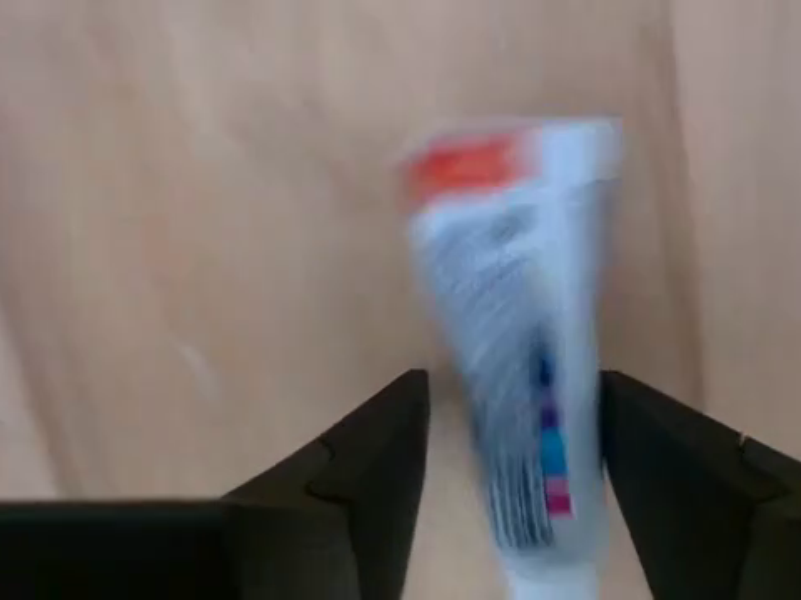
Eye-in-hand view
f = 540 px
how much left or right till im lined up with the white tube seen at [508, 177]
(Unit: cm)
Answer:
0.4cm to the left
distance camera the white tube seen at [508, 177]
(Unit: cm)
Answer:
8.5cm
vertical offset, wrist-cam image, gripper line to the white tube seen at [508, 177]
(Unit: cm)
Answer:
4.5cm up
